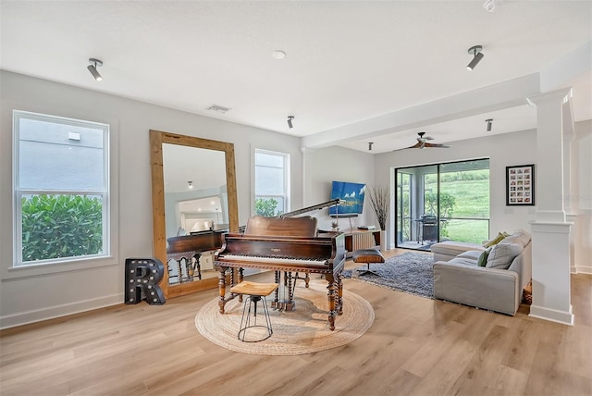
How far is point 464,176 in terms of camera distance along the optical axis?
6.70 m

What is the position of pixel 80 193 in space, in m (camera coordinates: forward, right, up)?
(3.43, -2.69, 0.05)

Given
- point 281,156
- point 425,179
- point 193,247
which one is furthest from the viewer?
point 425,179

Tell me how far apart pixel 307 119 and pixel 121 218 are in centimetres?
317

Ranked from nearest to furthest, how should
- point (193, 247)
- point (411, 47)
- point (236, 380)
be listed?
point (236, 380), point (411, 47), point (193, 247)

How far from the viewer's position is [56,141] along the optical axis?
3297 mm

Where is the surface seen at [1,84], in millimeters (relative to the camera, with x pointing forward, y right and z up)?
(2930, -3148, 1211)

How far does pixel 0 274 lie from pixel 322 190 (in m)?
5.36

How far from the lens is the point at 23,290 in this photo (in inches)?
119

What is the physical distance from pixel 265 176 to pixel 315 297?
2.60 metres

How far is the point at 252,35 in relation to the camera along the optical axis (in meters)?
2.33

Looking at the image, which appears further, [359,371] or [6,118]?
[6,118]

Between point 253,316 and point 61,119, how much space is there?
3304mm

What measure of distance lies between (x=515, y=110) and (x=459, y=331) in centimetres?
363

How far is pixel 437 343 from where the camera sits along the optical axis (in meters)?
2.54

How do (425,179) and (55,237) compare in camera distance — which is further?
(425,179)

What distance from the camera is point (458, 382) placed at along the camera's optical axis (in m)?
2.00

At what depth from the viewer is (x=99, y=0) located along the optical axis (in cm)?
191

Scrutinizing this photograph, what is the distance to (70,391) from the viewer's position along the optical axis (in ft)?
6.37

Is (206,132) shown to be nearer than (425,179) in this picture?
Yes

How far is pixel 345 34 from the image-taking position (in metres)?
2.32

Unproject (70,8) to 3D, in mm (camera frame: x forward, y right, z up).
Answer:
(2004, -1646, 1383)

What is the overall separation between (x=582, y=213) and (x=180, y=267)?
6.94 m
